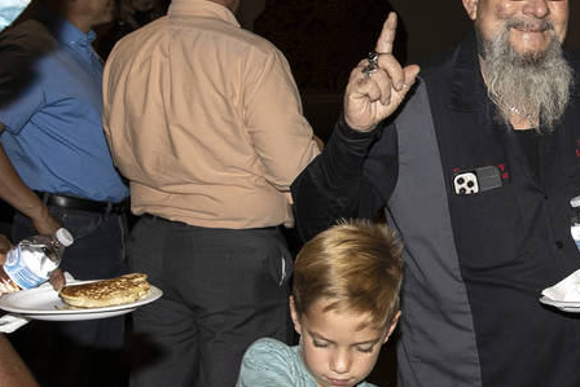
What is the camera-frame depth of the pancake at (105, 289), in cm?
219.1
